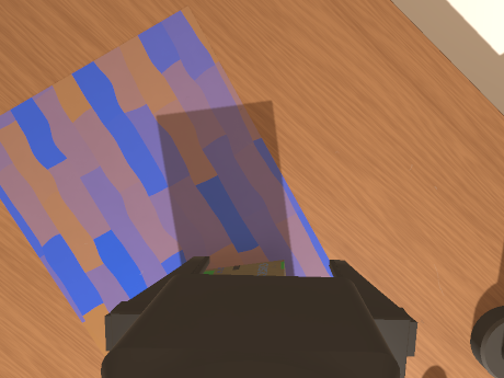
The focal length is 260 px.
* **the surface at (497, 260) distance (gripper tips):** 13.1 inches
